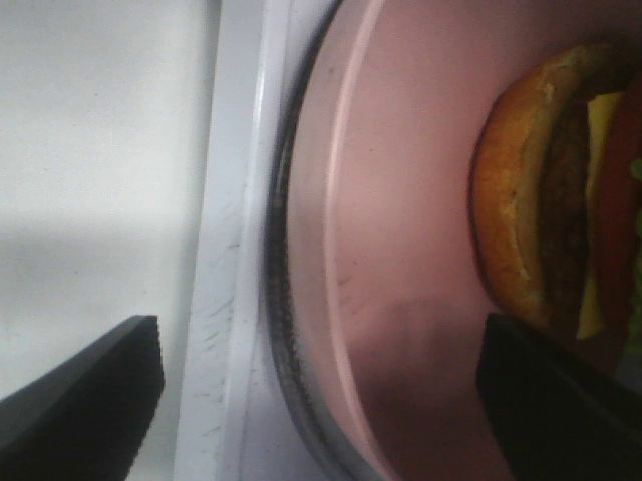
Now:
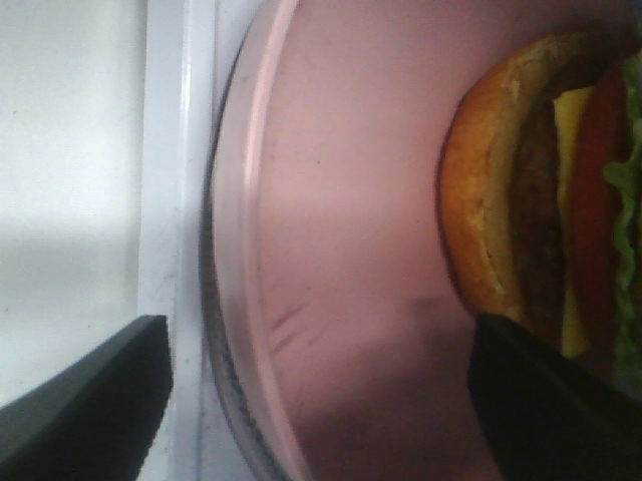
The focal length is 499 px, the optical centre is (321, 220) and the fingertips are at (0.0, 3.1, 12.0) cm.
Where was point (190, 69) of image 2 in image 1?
[265, 63]
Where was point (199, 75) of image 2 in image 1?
[272, 68]
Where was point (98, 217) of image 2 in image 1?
[163, 209]
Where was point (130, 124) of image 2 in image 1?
[193, 115]
